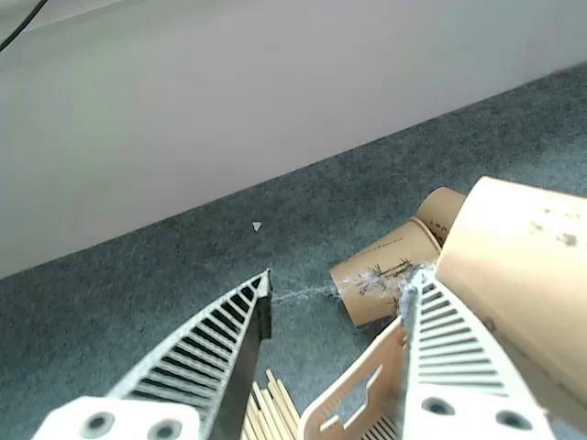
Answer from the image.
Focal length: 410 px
1. How far does the surface at 9,126 sit from the surface at 229,279?
Approximately 9.1 inches.
2. What is the depth value of the surface at 9,194?
Close to 15.3 inches.
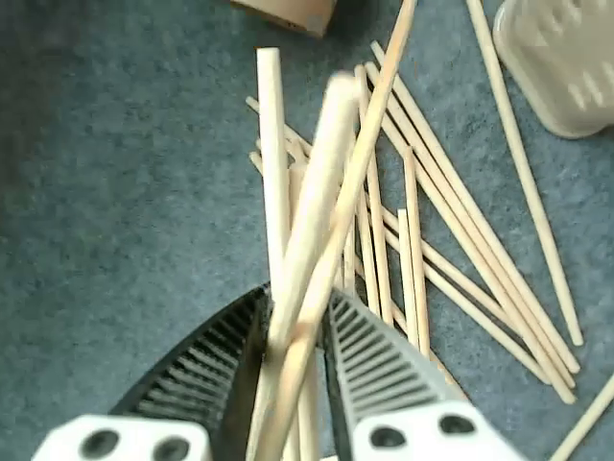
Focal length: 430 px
3. How far does the surface at 539,80 sit from the surface at 8,190?
Approximately 12.6 inches.
4. What is the depth value of the surface at 119,319?
Close to 11.3 inches.
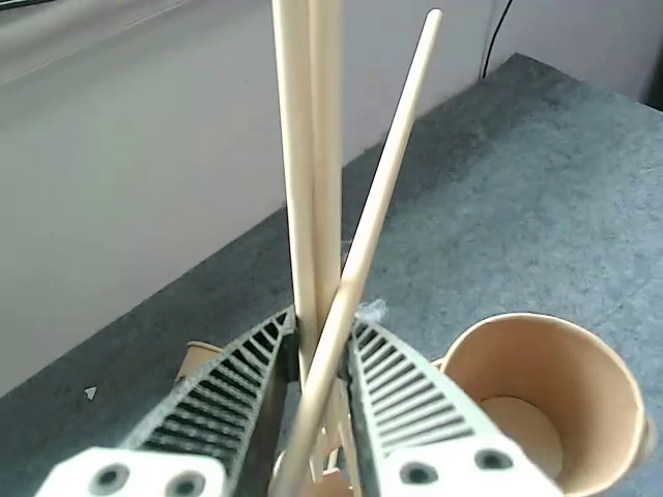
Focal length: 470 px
5. How far does the surface at 615,179 sit from the surface at 498,180?
Approximately 4.5 inches.
6. What is the depth value of the surface at 181,23?
Close to 13.6 inches.
